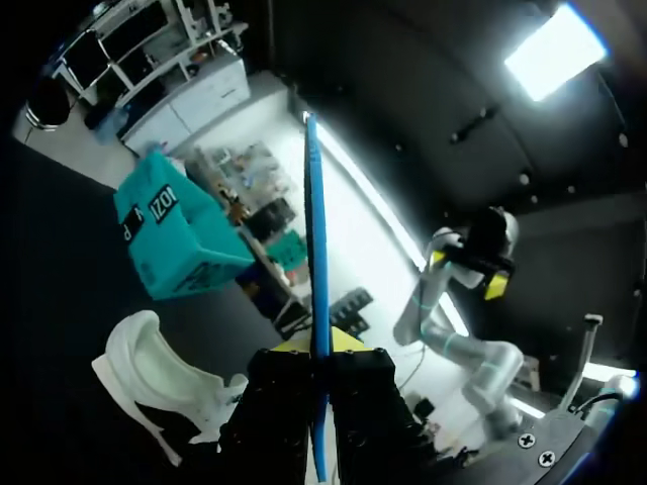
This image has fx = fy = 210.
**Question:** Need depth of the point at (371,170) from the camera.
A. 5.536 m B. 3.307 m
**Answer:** B.

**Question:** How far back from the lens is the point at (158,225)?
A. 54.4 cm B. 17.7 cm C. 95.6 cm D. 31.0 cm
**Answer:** D.

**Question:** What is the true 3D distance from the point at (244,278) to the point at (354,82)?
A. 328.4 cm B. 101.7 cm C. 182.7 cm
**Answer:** A.

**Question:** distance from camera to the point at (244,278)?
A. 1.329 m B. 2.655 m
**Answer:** B.

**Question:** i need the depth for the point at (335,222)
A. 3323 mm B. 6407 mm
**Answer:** A.

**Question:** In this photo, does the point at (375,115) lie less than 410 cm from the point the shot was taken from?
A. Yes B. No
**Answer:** A.

